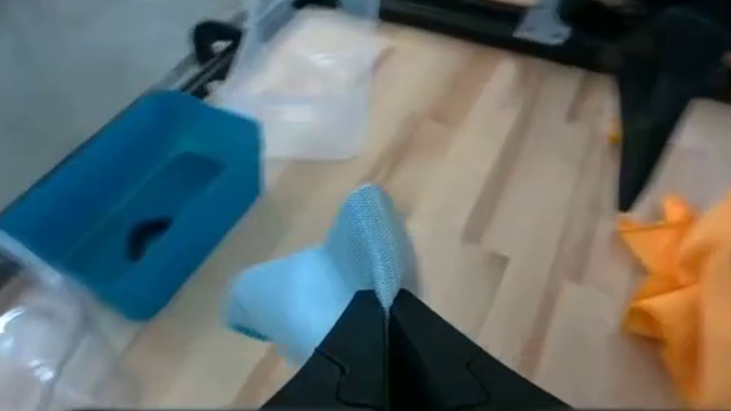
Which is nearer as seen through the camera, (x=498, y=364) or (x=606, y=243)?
(x=498, y=364)

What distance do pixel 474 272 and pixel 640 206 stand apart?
0.543ft

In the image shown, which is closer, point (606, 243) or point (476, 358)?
point (476, 358)

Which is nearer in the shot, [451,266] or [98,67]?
[451,266]

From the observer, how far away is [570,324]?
0.35 meters

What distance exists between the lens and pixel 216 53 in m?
0.56

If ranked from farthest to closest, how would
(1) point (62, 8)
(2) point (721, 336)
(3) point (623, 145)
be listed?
(1) point (62, 8) → (2) point (721, 336) → (3) point (623, 145)

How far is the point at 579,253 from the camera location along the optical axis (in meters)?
0.39

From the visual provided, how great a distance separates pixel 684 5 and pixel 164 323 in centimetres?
36.3

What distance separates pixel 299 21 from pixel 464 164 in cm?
28.0

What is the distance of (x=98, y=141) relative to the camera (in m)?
0.39

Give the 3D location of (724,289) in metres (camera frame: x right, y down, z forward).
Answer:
(0.220, 0.052, 0.302)

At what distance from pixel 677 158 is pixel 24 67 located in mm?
2560

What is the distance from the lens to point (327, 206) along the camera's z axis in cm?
42.9

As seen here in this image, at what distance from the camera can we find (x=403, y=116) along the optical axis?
0.51 meters

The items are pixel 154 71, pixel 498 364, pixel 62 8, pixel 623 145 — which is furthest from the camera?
pixel 62 8

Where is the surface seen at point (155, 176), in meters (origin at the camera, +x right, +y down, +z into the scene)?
(-0.202, -0.028, 0.451)

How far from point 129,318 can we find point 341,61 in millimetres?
366

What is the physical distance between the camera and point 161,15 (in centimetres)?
235.3

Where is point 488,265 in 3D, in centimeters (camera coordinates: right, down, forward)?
(9.8, 4.8, 38.8)

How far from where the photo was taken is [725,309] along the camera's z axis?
0.971ft

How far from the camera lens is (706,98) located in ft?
1.68

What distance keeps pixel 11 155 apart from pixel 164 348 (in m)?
1.88
